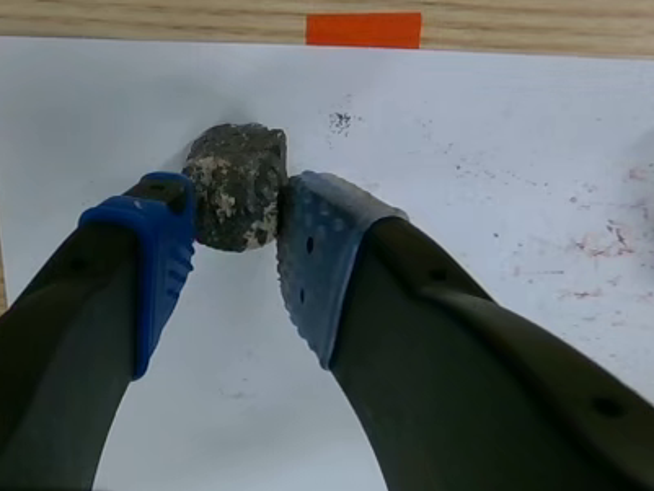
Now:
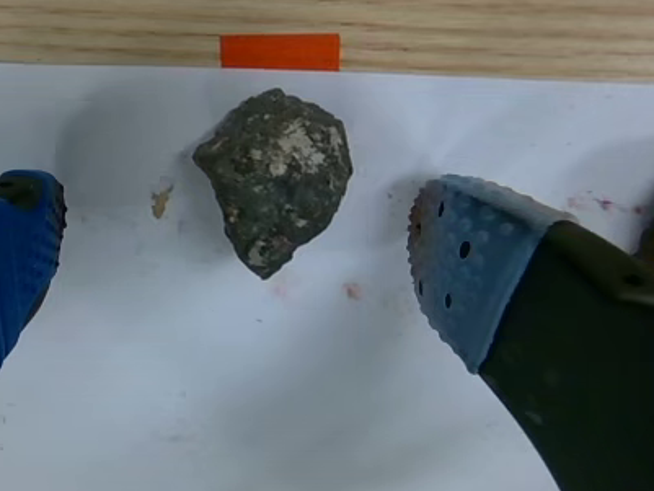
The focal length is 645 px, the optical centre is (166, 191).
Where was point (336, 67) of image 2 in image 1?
[416, 45]
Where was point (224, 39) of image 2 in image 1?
[310, 18]
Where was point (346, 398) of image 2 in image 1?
hidden
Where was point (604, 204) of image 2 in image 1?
out of view
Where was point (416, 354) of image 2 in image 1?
hidden
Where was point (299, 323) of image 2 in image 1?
hidden
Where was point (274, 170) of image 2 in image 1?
moved
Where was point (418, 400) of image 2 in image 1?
hidden
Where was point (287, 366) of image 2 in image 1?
hidden
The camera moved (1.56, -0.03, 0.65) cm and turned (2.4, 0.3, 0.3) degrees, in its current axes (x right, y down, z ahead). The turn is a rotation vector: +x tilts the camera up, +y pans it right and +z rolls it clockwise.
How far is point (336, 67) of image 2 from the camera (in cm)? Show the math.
Same point in image 1: (416, 45)
Lens distortion: small
With the camera's turn undone = (416, 45) rotated by (-2.4, -0.3, -0.3) degrees = (409, 72)
Shift in x = 409 - 336 = 73 px
Pixels from centre = 409 - 166 = 243 px
Depth = (focal length * move right - pixels from centre * move ahead) / shift = (645 * 1.56 - 243 * 0.65) / 73 = (1006.2 - 157.95) / 73 = 848.25 / 73 = 11.6 cm
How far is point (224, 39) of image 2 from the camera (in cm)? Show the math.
Same point in image 1: (310, 18)
Lens distortion: small
With the camera's turn undone = (310, 18) rotated by (-2.4, -0.3, -0.3) degrees = (304, 46)
Shift in x = 304 - 224 = 80 px
Pixels from centre = 304 - 166 = 138 px
Depth = (focal length * move right - pixels from centre * move ahead) / shift = (645 * 1.56 - 138 * 0.65) / 80 = (1006.2 - 89.7) / 80 = 916.5 / 80 = 11.5 cm
